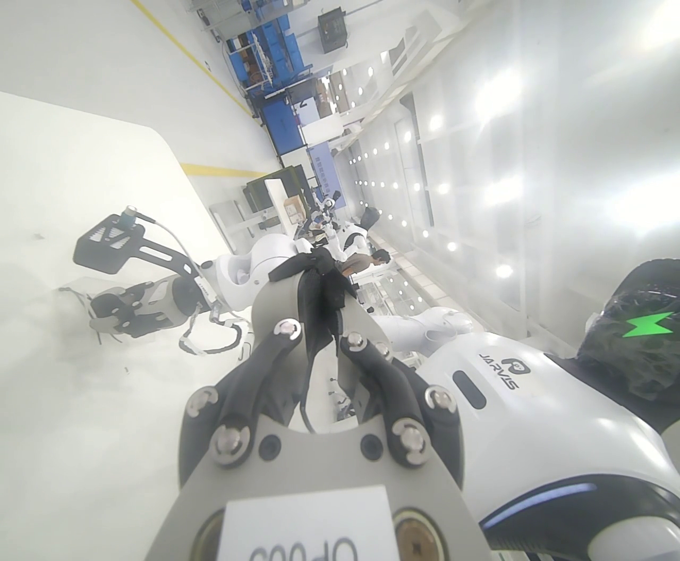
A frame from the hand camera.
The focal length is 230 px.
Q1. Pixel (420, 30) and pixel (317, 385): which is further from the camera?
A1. pixel (420, 30)

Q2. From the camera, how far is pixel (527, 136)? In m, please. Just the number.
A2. 3.75

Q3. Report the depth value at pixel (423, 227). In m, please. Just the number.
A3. 6.50

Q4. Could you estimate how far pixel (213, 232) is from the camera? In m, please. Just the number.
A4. 0.75

